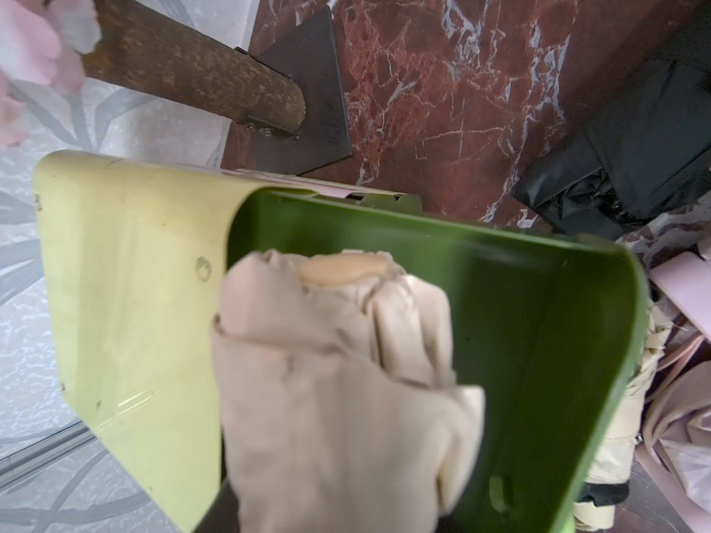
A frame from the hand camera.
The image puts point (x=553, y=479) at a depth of 91 millimetres.
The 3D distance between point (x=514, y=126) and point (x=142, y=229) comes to 271 millimetres.
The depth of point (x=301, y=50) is 328 millimetres.
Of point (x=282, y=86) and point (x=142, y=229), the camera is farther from point (x=282, y=86).
